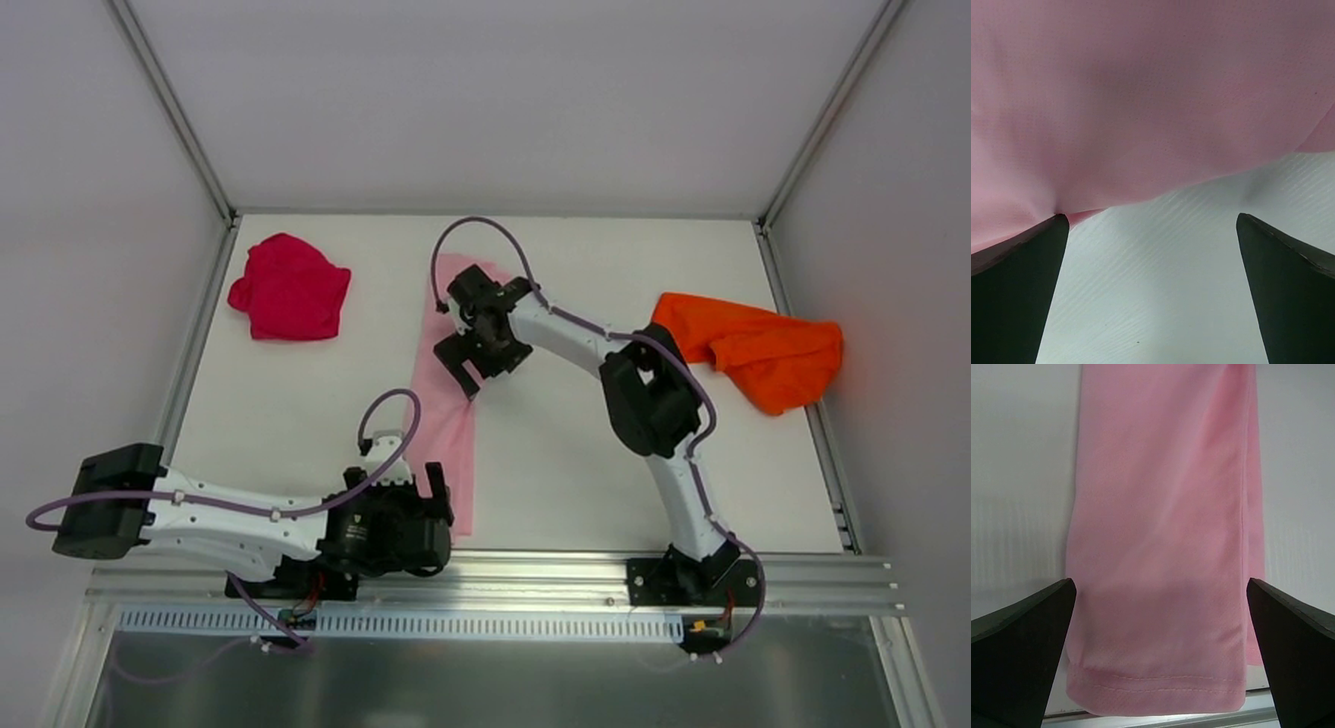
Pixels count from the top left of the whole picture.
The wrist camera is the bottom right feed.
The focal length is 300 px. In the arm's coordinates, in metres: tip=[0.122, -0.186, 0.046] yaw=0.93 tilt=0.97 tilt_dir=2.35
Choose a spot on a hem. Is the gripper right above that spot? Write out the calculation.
Hem: at (1161, 686)
Where the gripper would land: (1149, 582)
Gap right in the picture ≈ 0.004 m
Gap up in the picture ≈ -0.058 m
Picture right, in the arm's axes = (cos(yaw), sin(yaw)) = (cos(0.93), sin(0.93)) = (0.598, 0.802)
Picture up, in the arm's axes = (-sin(yaw), cos(yaw)) = (-0.802, 0.598)
Move = gap right × picture right + gap up × picture up = 0.004 × (0.598, 0.802) + (-0.058) × (-0.802, 0.598) = (0.049, -0.031) m
Target = tip + move = (0.122, -0.186) + (0.049, -0.031) = (0.171, -0.217) m
Distance to move = √(0.049² + (-0.031)²) = 0.058 m
Lined up (within 0.02 m)? 0.058 ≥ 0.02, so no
